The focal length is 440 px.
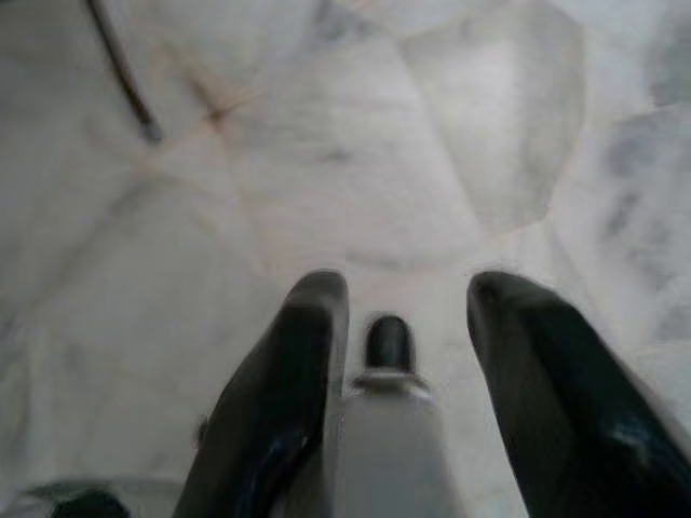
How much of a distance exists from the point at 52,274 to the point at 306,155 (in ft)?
1.76

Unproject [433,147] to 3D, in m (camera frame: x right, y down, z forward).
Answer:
(0.142, -0.163, 0.671)

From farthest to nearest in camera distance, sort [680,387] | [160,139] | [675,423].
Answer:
[160,139] > [680,387] > [675,423]

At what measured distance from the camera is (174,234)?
775mm

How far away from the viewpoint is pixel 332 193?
67.9cm

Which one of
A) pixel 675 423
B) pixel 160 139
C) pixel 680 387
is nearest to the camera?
pixel 675 423

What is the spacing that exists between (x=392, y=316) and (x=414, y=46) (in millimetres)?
426

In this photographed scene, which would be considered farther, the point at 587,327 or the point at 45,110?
the point at 45,110

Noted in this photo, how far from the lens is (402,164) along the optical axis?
0.67 m

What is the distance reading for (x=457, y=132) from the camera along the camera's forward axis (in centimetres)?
67.2

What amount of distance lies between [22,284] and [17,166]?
8.84 inches

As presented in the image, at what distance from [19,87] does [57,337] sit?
48.1 centimetres

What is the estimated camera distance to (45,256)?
2.711ft

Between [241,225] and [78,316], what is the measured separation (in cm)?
37.3

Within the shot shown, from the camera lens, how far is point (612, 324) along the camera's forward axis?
628 millimetres

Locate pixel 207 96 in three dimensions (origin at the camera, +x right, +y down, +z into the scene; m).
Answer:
(-0.231, -0.273, 0.764)

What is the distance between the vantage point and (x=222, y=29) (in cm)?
77.3

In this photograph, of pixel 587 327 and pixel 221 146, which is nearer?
pixel 587 327

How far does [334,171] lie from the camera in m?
0.68

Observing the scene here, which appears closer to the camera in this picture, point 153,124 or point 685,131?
point 685,131

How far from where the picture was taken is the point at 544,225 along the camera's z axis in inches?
25.57

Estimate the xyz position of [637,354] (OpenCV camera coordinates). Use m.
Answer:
(0.425, 0.144, 0.623)

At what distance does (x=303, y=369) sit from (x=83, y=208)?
2.963 ft
